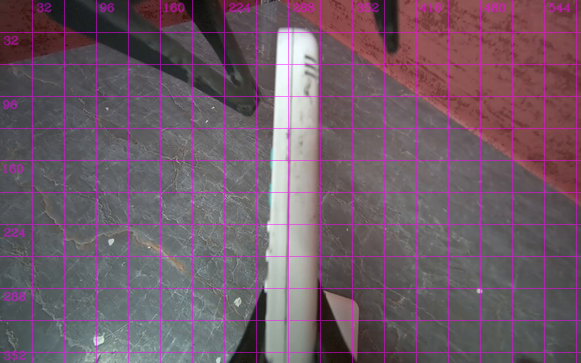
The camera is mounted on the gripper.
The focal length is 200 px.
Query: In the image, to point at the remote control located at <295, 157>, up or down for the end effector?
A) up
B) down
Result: A
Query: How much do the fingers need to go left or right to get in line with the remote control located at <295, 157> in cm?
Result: right by 0.4 cm
